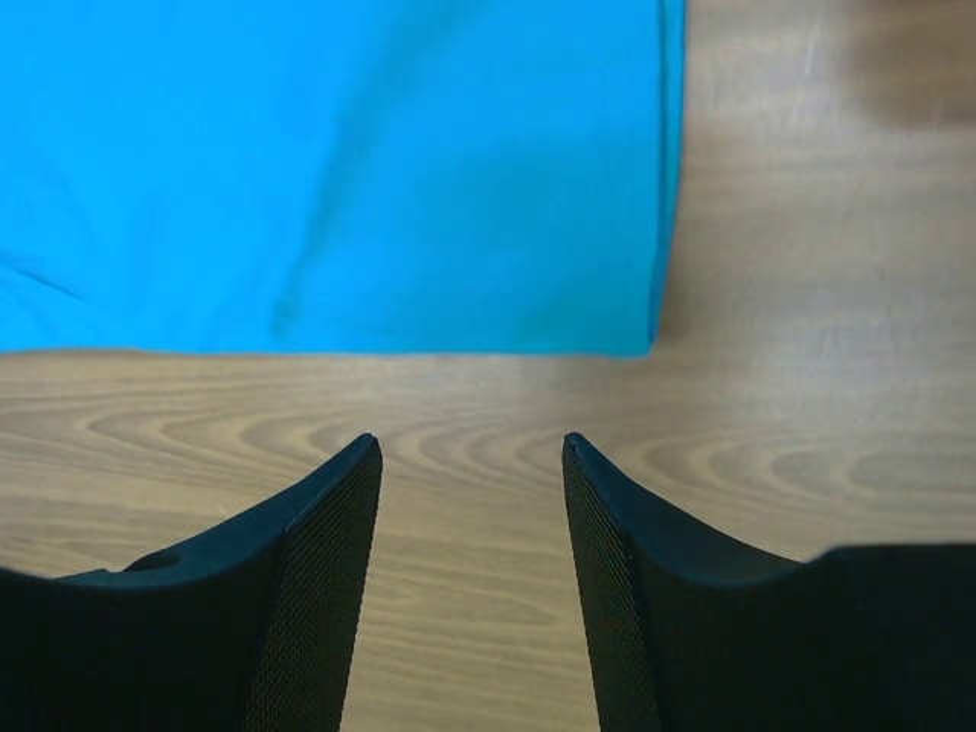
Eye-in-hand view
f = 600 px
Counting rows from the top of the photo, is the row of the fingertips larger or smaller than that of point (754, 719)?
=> smaller
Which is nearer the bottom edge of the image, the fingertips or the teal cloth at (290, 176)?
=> the fingertips
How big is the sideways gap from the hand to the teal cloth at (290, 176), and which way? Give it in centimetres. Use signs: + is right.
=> -6.6
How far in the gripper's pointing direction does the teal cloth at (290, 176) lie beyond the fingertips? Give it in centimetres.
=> 11.1
